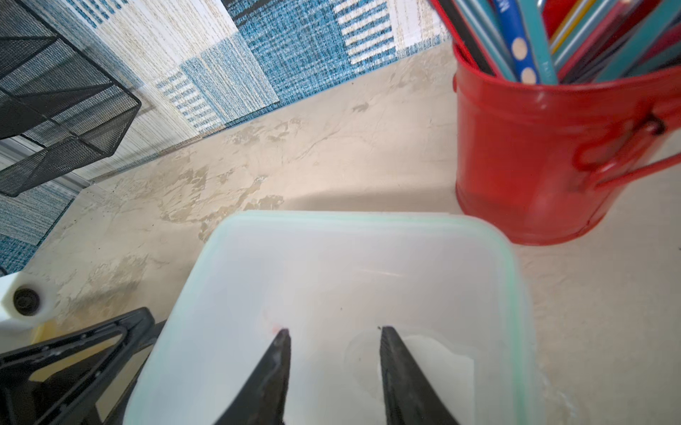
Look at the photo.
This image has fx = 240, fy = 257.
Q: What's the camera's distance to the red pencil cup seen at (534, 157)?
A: Estimated at 10.8 centimetres.
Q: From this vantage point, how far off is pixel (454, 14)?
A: That's 10.6 centimetres.
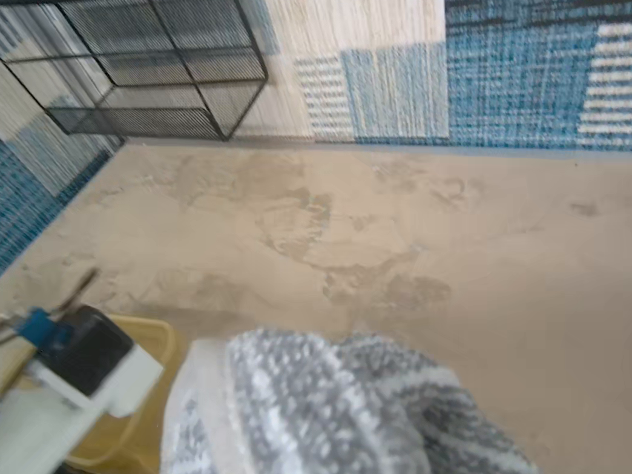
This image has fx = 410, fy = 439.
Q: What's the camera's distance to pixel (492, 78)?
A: Estimated at 46.8 centimetres.
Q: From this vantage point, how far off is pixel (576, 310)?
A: That's 32.8 centimetres.
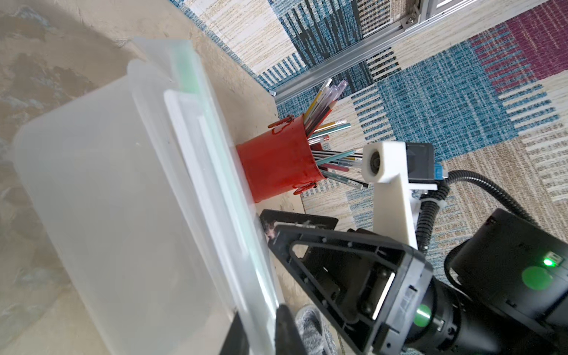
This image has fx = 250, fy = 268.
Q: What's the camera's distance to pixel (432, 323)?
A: Estimated at 19.0 centimetres.
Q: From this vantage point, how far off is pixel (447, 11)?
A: That's 54.7 centimetres.
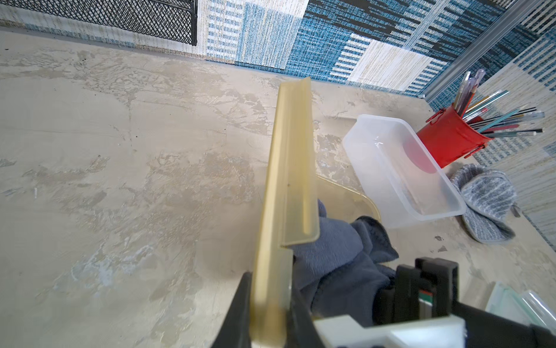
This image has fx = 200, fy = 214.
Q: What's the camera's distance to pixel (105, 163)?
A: Estimated at 23.2 centimetres.
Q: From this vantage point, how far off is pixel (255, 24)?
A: That's 40.2 centimetres.
